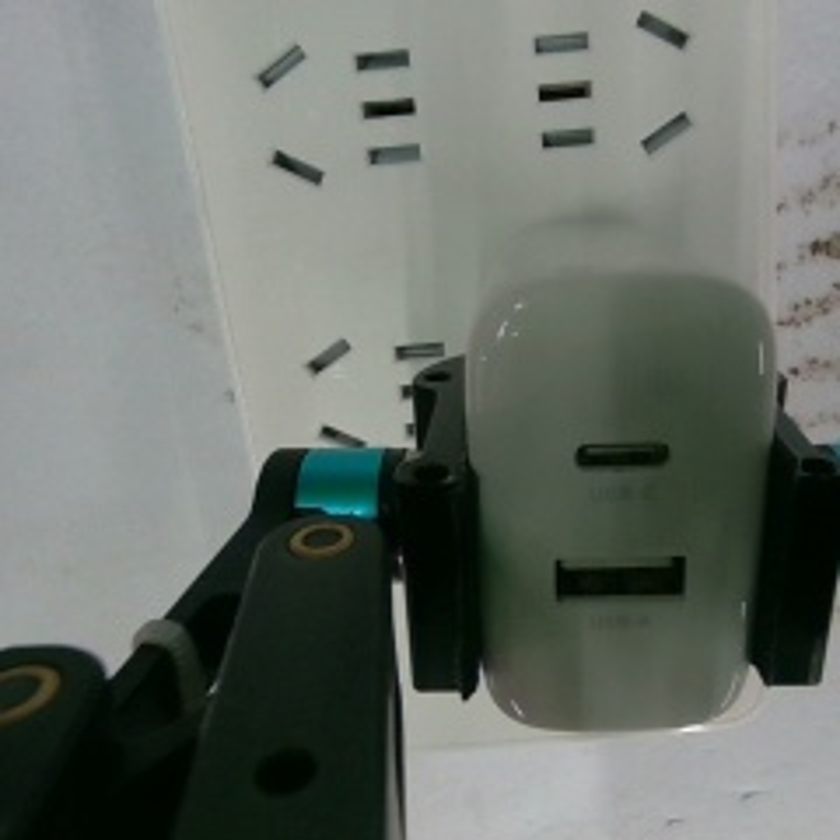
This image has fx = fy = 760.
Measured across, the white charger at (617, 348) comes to 3.2cm.
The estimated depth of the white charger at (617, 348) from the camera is 8.1cm.
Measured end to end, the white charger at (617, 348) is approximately 6.9cm.
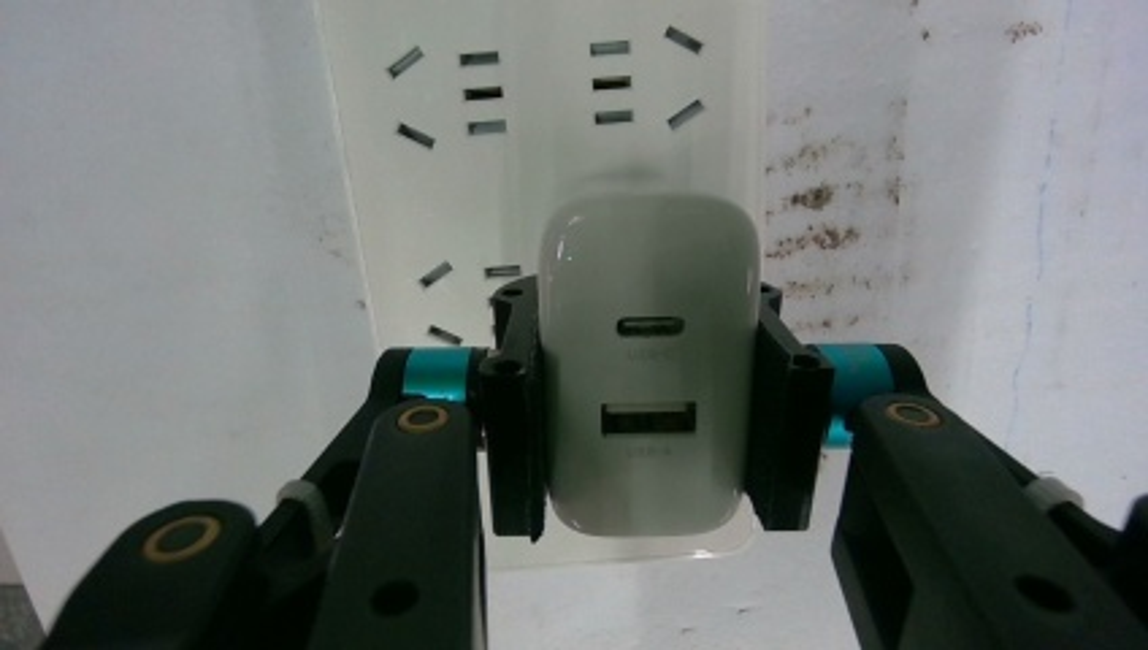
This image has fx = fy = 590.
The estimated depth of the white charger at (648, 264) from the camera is 8.4cm.
